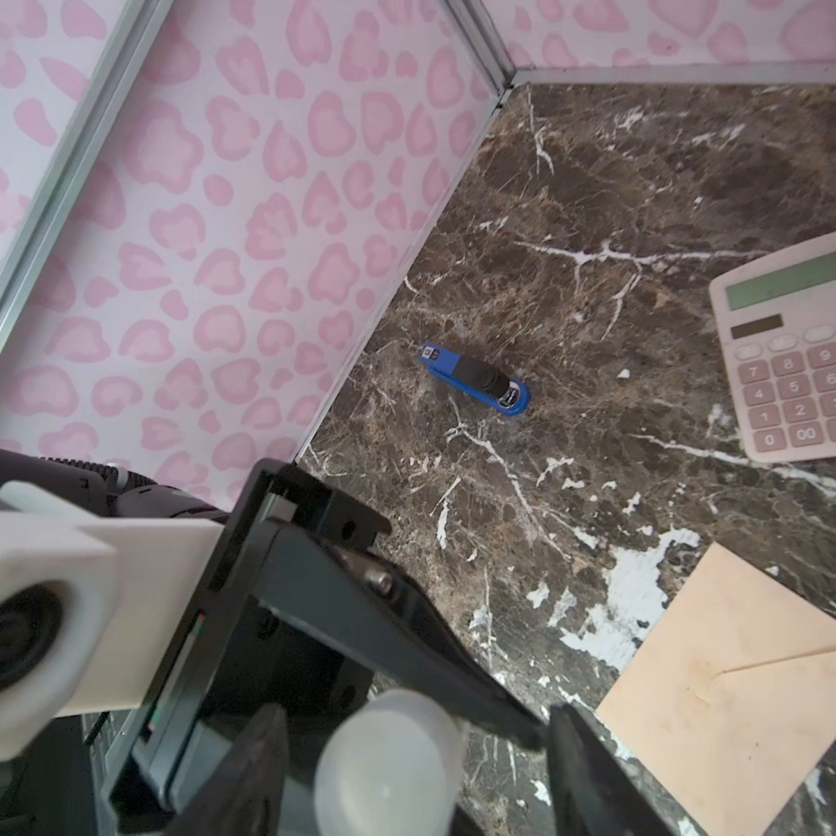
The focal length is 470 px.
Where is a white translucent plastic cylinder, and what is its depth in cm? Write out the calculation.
Pixel: (383, 754)
Edges: (318, 762), (462, 762)
Apparent size = 462 − 318 = 144 px
True size ≈ 2.9 cm
Depth = focal length × true size ÷ apparent size = 470 × 2.9 ÷ 144 = 9.5 cm
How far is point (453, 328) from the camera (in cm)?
60.9
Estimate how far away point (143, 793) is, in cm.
12.9
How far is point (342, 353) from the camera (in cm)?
80.0
